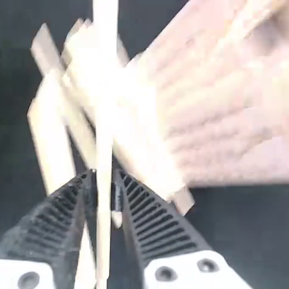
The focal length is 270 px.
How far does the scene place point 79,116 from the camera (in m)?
0.27

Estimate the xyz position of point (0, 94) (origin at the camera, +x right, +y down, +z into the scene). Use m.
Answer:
(-0.131, -0.046, 0.240)

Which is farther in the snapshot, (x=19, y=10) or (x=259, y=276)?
(x=259, y=276)

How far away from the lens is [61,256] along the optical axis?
0.265 ft

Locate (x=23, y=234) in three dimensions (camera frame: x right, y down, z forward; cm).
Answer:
(-3.9, 2.9, 8.6)

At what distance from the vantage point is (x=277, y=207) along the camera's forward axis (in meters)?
0.36

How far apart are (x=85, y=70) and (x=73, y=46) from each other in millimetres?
27

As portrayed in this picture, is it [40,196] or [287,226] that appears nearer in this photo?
[40,196]

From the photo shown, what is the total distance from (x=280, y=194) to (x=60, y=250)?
349 mm

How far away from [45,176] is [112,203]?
0.14 metres

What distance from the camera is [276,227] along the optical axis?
35.5 centimetres

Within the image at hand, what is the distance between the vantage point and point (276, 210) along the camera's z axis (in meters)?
0.36

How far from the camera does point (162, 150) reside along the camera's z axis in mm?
297

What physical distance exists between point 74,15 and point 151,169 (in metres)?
0.18

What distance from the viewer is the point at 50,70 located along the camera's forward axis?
0.26m

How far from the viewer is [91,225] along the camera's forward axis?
0.26m

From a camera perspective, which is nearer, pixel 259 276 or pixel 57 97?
pixel 57 97
